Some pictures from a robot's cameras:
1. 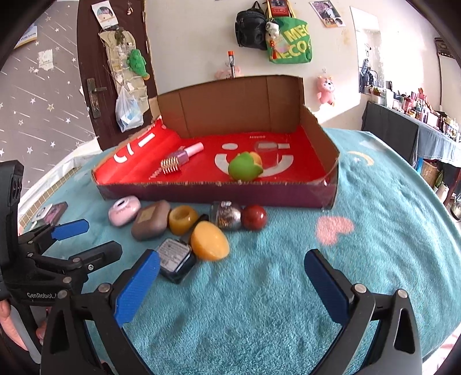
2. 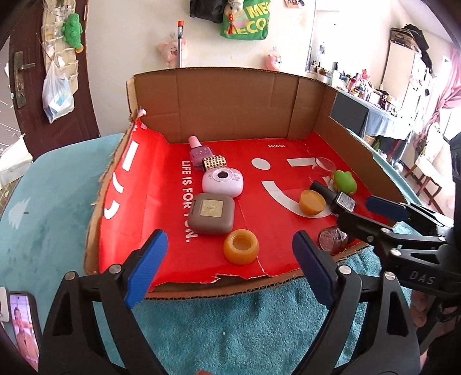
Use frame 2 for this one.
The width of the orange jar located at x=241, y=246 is 3.5 cm.
